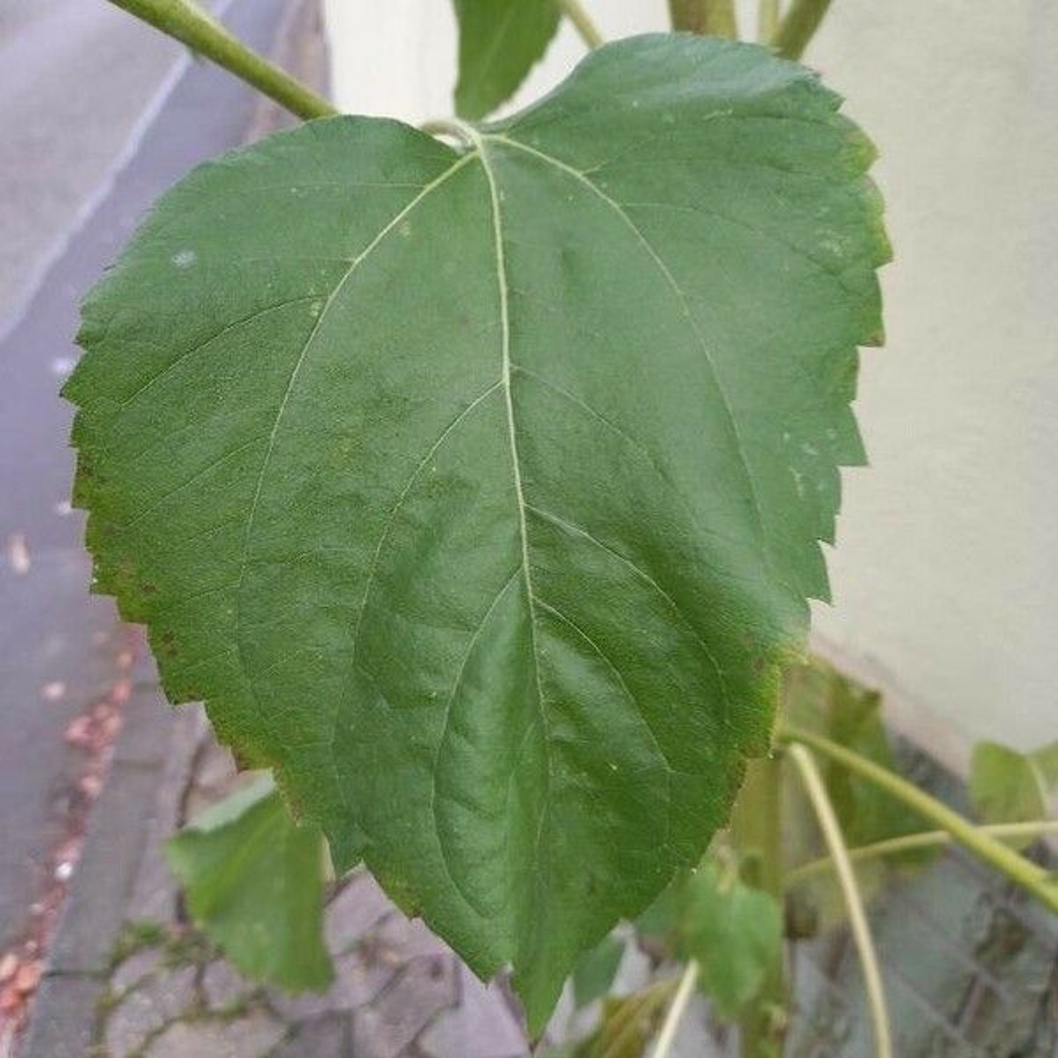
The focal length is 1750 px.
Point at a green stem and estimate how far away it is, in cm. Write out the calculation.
Pixel: (767, 879)
Edge pixels: (760, 762), (767, 1055)
Apparent size = √((767 − 760)² + (1055 − 762)²) = 293 px
Physical size ≈ 11.7 cm
Depth = focal length × physical size / apparent size = 1750 × 11.7 / 293 = 69.9 cm
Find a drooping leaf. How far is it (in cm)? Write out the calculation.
Pixel: (496, 473)
Edge pixels: (376, 875), (637, 43)
Apparent size = √((637 − 376)² + (875 − 43)²) = 872 px
Physical size ≈ 22.7 cm
Depth = focal length × physical size / apparent size = 1750 × 22.7 / 872 = 45.6 cm
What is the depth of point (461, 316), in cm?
46.1
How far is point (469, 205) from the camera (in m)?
0.476
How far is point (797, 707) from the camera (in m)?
0.798
